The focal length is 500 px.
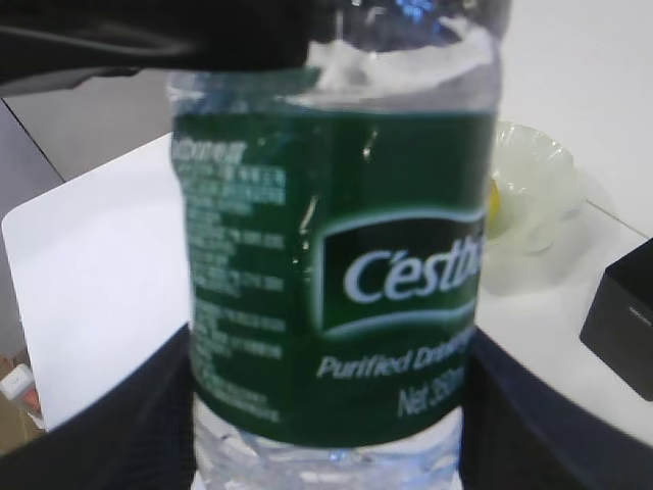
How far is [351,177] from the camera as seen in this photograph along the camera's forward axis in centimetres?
6.9

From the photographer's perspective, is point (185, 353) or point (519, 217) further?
point (519, 217)

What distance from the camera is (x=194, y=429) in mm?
100

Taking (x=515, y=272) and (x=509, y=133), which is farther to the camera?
(x=509, y=133)

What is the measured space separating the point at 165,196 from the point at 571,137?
1.789 ft

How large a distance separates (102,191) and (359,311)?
2.441 feet

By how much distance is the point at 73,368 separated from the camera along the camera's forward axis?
534mm

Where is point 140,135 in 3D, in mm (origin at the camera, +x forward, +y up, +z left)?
(1200, 215, 449)

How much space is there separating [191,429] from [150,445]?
0.070 feet

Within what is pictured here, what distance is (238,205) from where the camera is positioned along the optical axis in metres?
0.073

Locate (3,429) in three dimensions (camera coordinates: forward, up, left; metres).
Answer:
(1.317, -0.534, 0.851)

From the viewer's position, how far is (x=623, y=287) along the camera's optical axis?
14.71 inches

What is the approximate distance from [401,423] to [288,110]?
0.054 m

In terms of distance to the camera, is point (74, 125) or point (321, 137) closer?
point (321, 137)

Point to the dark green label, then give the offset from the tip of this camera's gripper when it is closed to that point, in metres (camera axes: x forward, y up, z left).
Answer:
[338, 285], offset (-0.048, 0.017, -0.003)

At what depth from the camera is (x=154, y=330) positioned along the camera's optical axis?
1.797 ft

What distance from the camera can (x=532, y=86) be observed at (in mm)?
730

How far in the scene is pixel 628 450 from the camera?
2.64 inches
